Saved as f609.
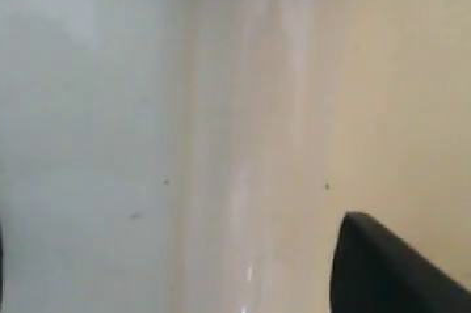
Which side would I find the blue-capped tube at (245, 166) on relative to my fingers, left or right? right
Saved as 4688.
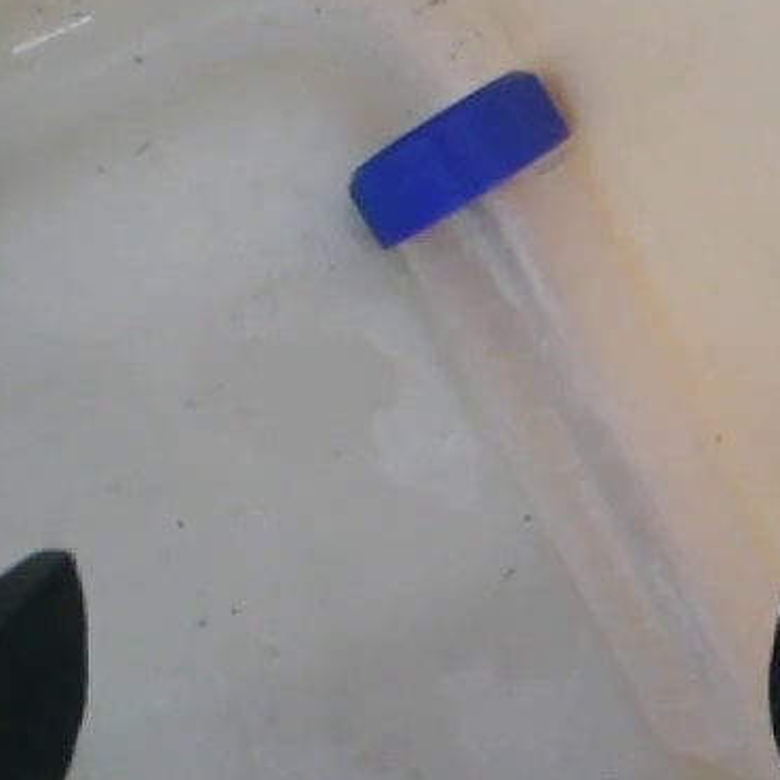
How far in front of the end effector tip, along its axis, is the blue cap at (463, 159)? 4.5 centimetres
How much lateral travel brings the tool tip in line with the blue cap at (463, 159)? 0.3 centimetres right
